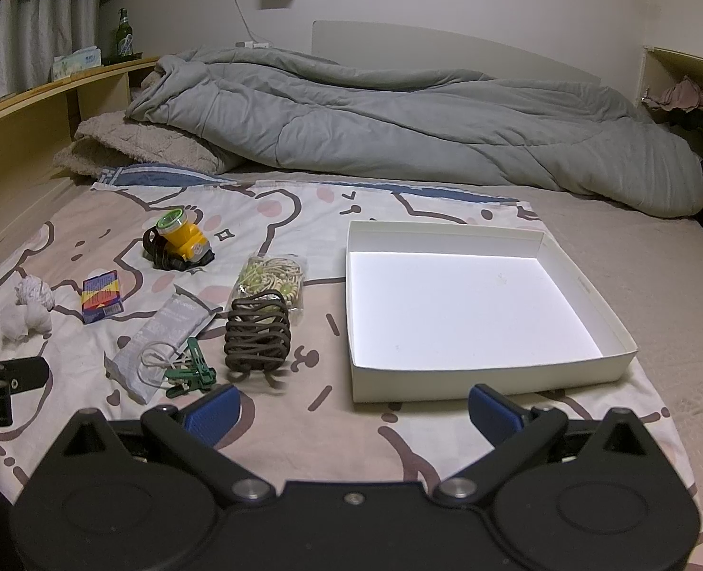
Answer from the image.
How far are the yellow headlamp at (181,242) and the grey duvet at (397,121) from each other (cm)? about 58.8 centimetres
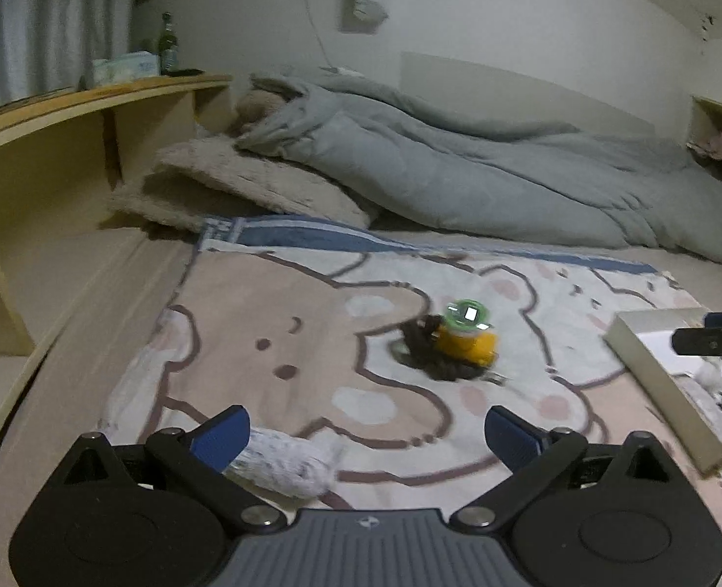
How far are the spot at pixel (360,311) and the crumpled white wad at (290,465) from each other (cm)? about 26.8 centimetres
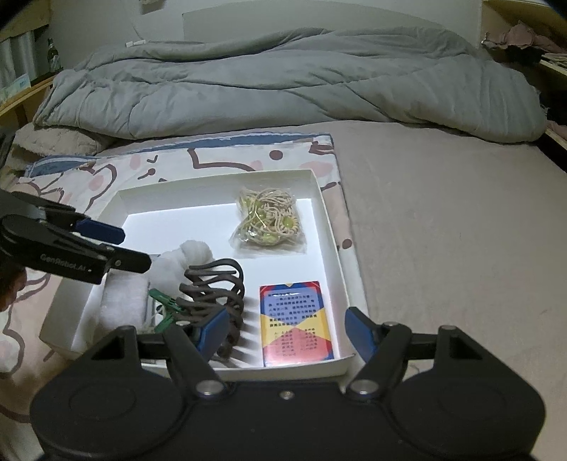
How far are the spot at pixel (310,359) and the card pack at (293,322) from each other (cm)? about 3.8 centimetres
